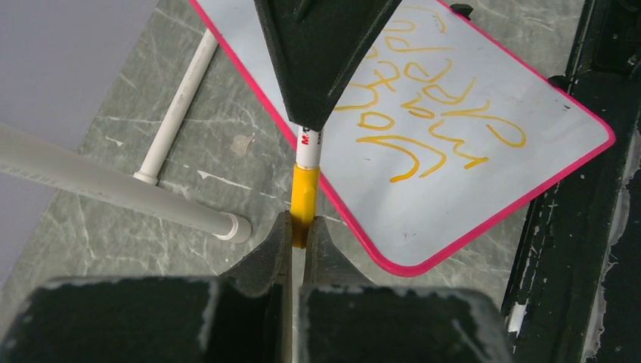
Operator: In the actual world, the spot at (284, 69) is how far from the yellow cap at pixel (305, 193)?
Robot: 2.0 inches
Operator: In the actual world, the spot at (511, 186) is how far from the spot at (624, 77)?
Robot: 9.7 inches
Operator: In the actual world, the spot at (213, 200) is how far from the spot at (193, 73)?
Robot: 8.5 inches
Operator: In the actual world, the spot at (391, 167) is how far from the spot at (173, 141)?
Robot: 16.1 inches
Operator: Of the yellow cap at pixel (305, 193) and the spot at (511, 186), which has the smaller depth?
Robot: the yellow cap at pixel (305, 193)
Operator: depth of the spot at (624, 77)
Robot: 14.1 inches
Operator: Has the spot at (193, 73) got more than 10 inches of space between it and the camera?
Robot: yes
Operator: Give me the range from the camera to the spot at (391, 167).
Robot: 9.6 inches
